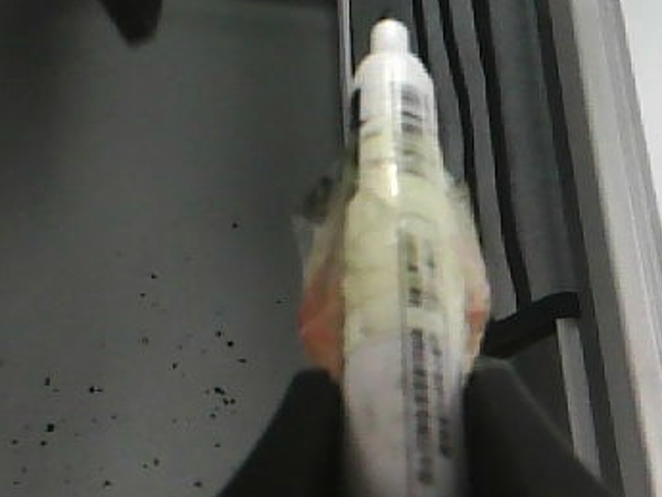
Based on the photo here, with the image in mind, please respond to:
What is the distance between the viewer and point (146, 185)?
114.6 cm

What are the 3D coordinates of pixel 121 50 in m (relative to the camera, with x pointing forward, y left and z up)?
(1.191, 0.262, 0.249)

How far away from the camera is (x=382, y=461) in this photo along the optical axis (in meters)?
0.097

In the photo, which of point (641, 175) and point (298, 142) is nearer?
point (641, 175)

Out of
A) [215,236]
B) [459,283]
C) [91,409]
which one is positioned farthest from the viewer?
[215,236]

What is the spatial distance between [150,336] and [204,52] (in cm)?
37.4

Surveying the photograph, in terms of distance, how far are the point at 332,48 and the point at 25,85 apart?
1.271 ft

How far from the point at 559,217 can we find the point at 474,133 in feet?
0.316

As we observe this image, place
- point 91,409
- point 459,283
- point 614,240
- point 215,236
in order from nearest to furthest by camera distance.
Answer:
point 459,283, point 614,240, point 91,409, point 215,236

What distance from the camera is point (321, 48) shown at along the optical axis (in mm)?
1253

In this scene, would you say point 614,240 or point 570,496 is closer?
point 570,496

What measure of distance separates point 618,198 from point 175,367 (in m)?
0.823

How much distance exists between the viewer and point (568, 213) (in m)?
0.429

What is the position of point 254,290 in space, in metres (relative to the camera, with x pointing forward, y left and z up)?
(1.136, 0.091, -0.050)

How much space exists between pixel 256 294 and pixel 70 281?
0.684ft

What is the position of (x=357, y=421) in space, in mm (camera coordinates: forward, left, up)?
(102, -3, -18)

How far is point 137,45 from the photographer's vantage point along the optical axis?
1.196 meters

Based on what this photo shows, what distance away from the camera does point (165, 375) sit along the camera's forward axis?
42.63 inches

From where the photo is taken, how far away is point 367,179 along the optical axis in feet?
0.428

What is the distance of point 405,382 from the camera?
0.104 metres

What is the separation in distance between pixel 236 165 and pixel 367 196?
1063 mm

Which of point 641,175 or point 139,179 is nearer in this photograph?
point 641,175

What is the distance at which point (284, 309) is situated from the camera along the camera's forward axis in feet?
3.730
